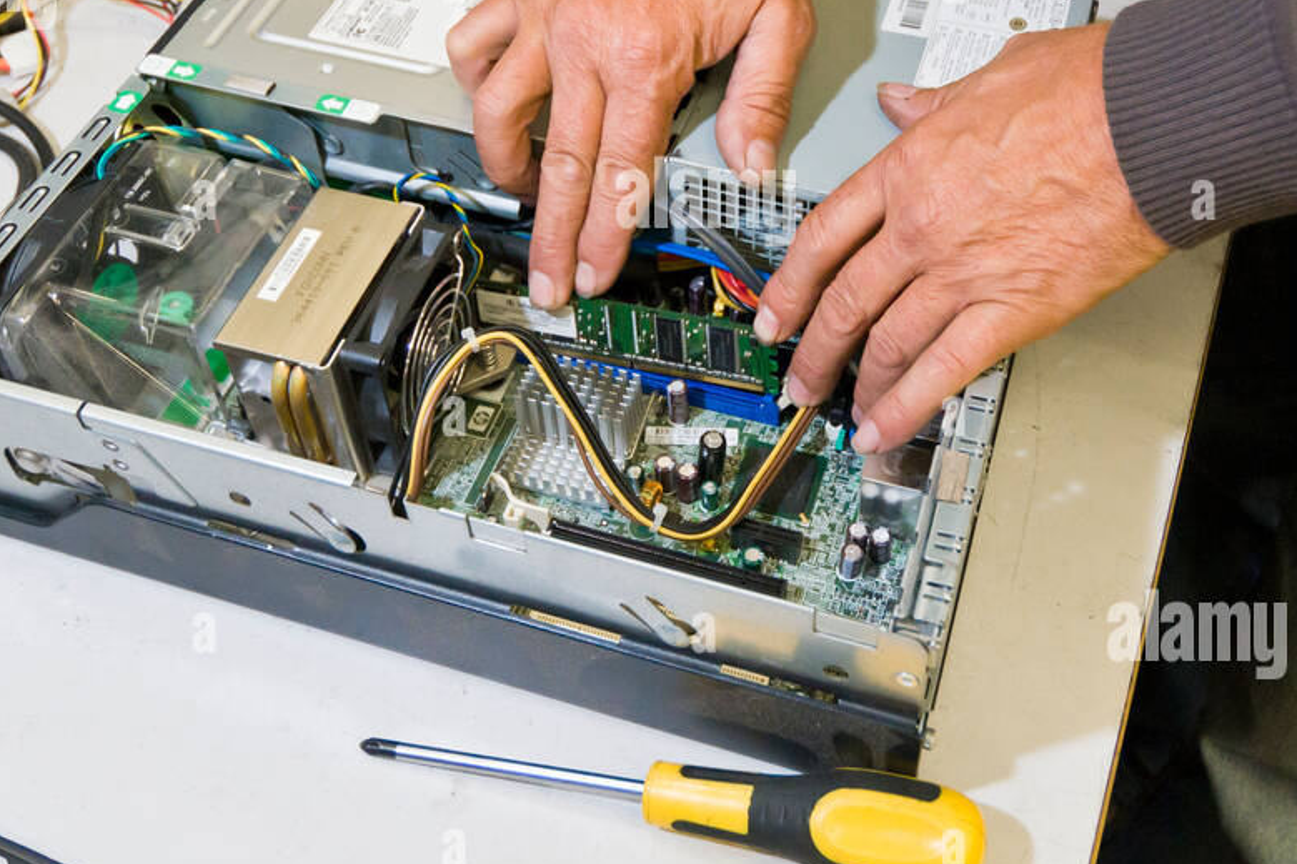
What's the camera depth reading for the motherboard at 683,455?
0.594 meters
Okay, and how long is the screwdriver at 780,813?
0.190 meters
Length of the straight line joining the motherboard at 683,455 and the metal computer chassis at 443,551?
0.091 meters
